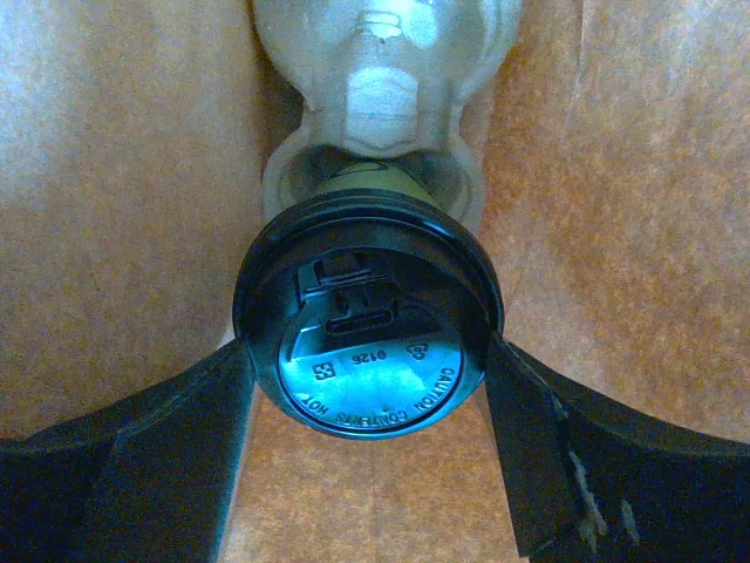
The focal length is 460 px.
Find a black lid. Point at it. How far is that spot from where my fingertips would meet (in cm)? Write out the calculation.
Where the fingertips would meet: pixel (371, 346), depth ~ 14.9 cm
Black lid: pixel (368, 311), depth ~ 10.9 cm
Forward = object depth - fingertip depth = 10.9 - 14.9 = -4.0 cm
Right of the fingertips ~ 0.0 cm
Down from the fingertips ~ -1.3 cm
Total distance = sqrt(forward**2 + right**2 + down**2) = sqrt((-4.0)**2 + 0.0**2 + (-1.3)**2) = 4.2 cm
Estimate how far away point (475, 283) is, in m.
0.115
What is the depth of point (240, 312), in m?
0.117
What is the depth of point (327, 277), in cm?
10.8
